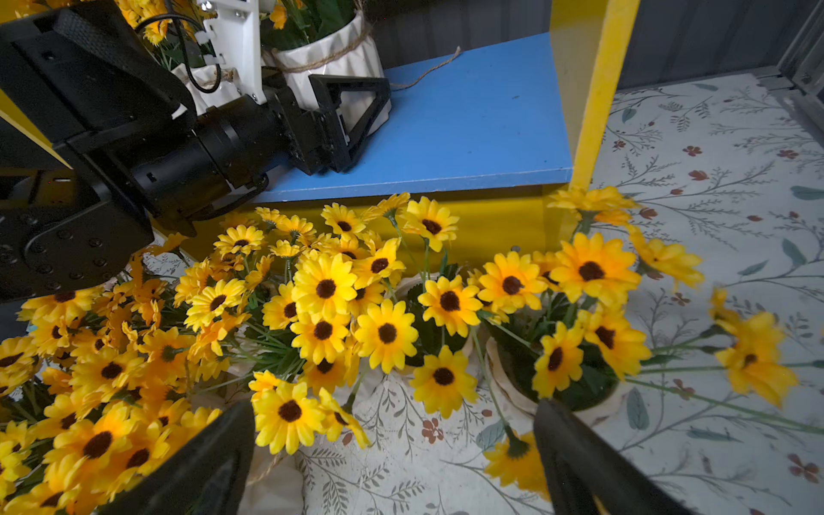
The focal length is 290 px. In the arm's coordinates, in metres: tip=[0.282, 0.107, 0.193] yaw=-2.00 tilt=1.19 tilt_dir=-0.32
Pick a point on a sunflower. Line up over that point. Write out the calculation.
Sunflower: at (442, 383)
Where the gripper would land: (463, 478)
Offset right in the image ≈ 0.006 m (as if seen from straight overhead; perspective puts the point's pixel left of the landing spot)
Offset up in the image ≈ 0.030 m
Image right, in the arm's axes = (cos(yaw), sin(yaw)) = (cos(-2.00), sin(-2.00)) = (-0.416, -0.909)
Image up, in the arm's axes = (-sin(yaw), cos(yaw)) = (0.909, -0.416)
Move = offset right × image right + offset up × image up = 0.006 × (-0.416, -0.909) + 0.030 × (0.909, -0.416) = (0.025, -0.018) m
Goal = tip + move = (0.282, 0.107) + (0.025, -0.018) = (0.307, 0.089) m
Length of the move = √(0.025² + (-0.018)²) = 0.031 m
Lined up to begin with (within 0.02 m)? 0.031 ≥ 0.02, so no
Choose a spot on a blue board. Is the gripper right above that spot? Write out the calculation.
Blue board: at (473, 131)
Where the gripper would land: (463, 478)
Offset right in the image ≈ 0.054 m
Offset up in the image ≈ 0.206 m
Image right, in the arm's axes = (cos(yaw), sin(yaw)) = (cos(-2.00), sin(-2.00)) = (-0.416, -0.909)
Image up, in the arm's axes = (-sin(yaw), cos(yaw)) = (0.909, -0.416)
Move = offset right × image right + offset up × image up = 0.054 × (-0.416, -0.909) + 0.206 × (0.909, -0.416) = (0.165, -0.135) m
Goal = tip + move = (0.282, 0.107) + (0.165, -0.135) = (0.447, -0.028) m
Length of the move = √(0.165² + (-0.135)²) = 0.213 m
Lined up (within 0.02 m)? 0.213 ≥ 0.02, so no
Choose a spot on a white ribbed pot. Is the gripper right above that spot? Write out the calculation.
White ribbed pot: at (358, 63)
Where the gripper would land: (463, 478)
Offset right in the image ≈ -0.033 m
Offset up in the image ≈ 0.265 m
Image right, in the arm's axes = (cos(yaw), sin(yaw)) = (cos(-2.00), sin(-2.00)) = (-0.416, -0.909)
Image up, in the arm's axes = (-sin(yaw), cos(yaw)) = (0.909, -0.416)
Move = offset right × image right + offset up × image up = -0.033 × (-0.416, -0.909) + 0.265 × (0.909, -0.416) = (0.255, -0.080) m
Goal = tip + move = (0.282, 0.107) + (0.255, -0.080) = (0.537, 0.027) m
Length of the move = √(0.255² + (-0.080)²) = 0.267 m
Lined up (within 0.02 m)? 0.267 ≥ 0.02, so no
